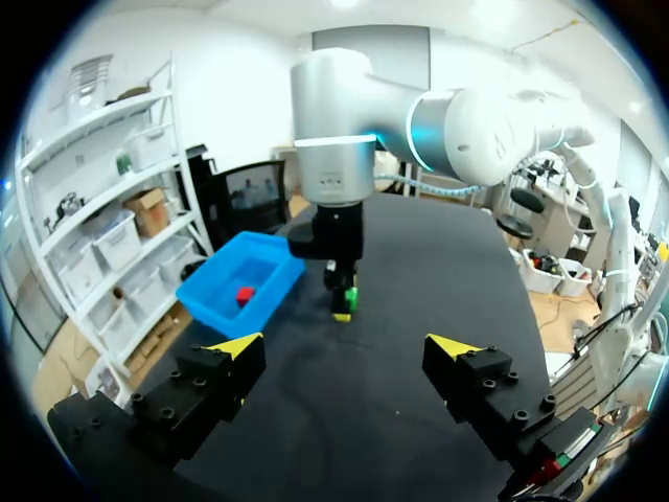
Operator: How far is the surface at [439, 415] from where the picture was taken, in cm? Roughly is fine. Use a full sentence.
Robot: Measured from the camera, the surface at [439, 415] is 22 centimetres away.
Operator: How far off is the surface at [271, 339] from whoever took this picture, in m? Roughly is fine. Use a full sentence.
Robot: From where the picture was taken, the surface at [271, 339] is about 0.33 metres away.
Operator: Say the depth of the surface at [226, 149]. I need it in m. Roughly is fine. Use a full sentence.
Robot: The surface at [226, 149] sits 1.82 metres from the camera.
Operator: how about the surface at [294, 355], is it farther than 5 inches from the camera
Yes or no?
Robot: yes
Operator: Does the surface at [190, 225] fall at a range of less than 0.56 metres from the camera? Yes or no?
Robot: no
